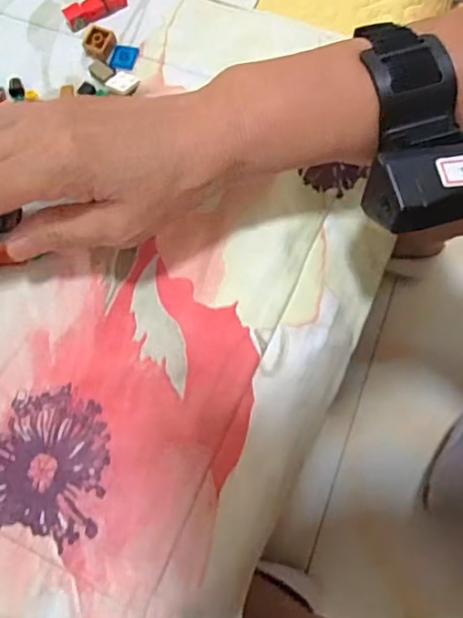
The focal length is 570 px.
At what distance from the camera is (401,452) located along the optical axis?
762 millimetres

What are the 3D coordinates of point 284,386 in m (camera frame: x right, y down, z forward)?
(0.026, 0.038, 0.307)

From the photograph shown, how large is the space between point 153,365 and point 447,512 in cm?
40.8

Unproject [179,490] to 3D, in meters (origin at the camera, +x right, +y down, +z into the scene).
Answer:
(-0.026, 0.084, 0.287)

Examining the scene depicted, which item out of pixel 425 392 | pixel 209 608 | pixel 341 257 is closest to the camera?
pixel 209 608

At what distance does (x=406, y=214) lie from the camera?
0.823 feet

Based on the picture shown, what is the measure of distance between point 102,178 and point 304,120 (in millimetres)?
96

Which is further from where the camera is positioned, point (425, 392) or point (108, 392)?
point (425, 392)

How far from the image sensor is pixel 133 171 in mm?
239

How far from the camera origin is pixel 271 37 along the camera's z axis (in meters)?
0.344

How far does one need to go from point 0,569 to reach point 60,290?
0.131m

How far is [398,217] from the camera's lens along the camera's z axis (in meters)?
0.252

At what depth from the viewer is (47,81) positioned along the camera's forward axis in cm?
33.7

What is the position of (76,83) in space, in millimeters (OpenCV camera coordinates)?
(-98, -142, 334)

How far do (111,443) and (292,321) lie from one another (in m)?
0.111

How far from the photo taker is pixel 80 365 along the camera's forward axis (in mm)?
295

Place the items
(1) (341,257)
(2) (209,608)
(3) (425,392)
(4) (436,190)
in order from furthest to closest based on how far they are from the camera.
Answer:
(3) (425,392) > (1) (341,257) > (2) (209,608) > (4) (436,190)

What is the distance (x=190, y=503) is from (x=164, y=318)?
89 millimetres

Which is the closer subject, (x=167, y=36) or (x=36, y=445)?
(x=36, y=445)

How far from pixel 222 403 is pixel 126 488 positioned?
6.1cm

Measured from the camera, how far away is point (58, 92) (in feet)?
1.103

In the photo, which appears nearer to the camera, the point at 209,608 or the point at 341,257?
the point at 209,608

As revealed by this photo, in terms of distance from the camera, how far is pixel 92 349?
0.976 feet
